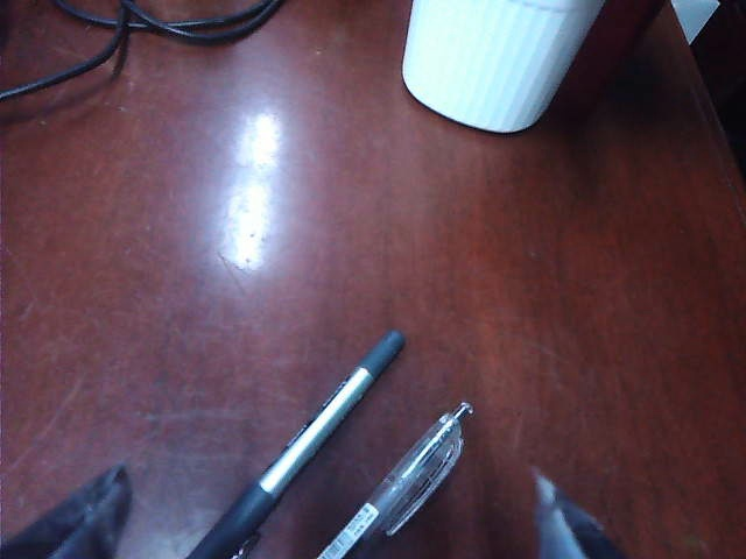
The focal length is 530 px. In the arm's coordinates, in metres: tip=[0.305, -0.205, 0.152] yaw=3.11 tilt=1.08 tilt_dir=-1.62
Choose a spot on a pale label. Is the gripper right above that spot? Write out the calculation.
Pale label: at (351, 531)
Going straight down, the gripper lands at: (338, 556)
Error right in the image ≈ 0.005 m
Error up in the image ≈ 0.007 m
Image right, in the arm's axes = (cos(yaw), sin(yaw)) = (cos(3.11), sin(3.11)) = (-1.000, 0.032)
Image up, in the arm's axes = (-sin(yaw), cos(yaw)) = (-0.032, -1.000)
Move = error right × image right + error up × image up = 0.005 × (-1.000, 0.032) + 0.007 × (-0.032, -1.000) = (-0.005, -0.007) m
New position = tip + move = (0.305, -0.205) + (-0.005, -0.007) = (0.300, -0.212) m
Distance to move = √((-0.005)² + (-0.007)²) = 0.009 m
Lined up (within 0.02 m)? 0.009 < 0.02, so yes
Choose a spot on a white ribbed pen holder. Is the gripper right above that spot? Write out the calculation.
White ribbed pen holder: at (497, 64)
Going straight down, the gripper lands at: (338, 556)
Error right in the image ≈ 0.063 m
Error up in the image ≈ 0.209 m
Image right, in the arm's axes = (cos(yaw), sin(yaw)) = (cos(3.11), sin(3.11)) = (-1.000, 0.032)
Image up, in the arm's axes = (-sin(yaw), cos(yaw)) = (-0.032, -1.000)
Move = error right × image right + error up × image up = 0.063 × (-1.000, 0.032) + 0.209 × (-0.032, -1.000) = (-0.070, -0.207) m
New position = tip + move = (0.305, -0.205) + (-0.070, -0.207) = (0.235, -0.412) m
Distance to move = √((-0.070)² + (-0.207)²) = 0.219 m
Lined up (within 0.02 m)? 0.219 ≥ 0.02, so no
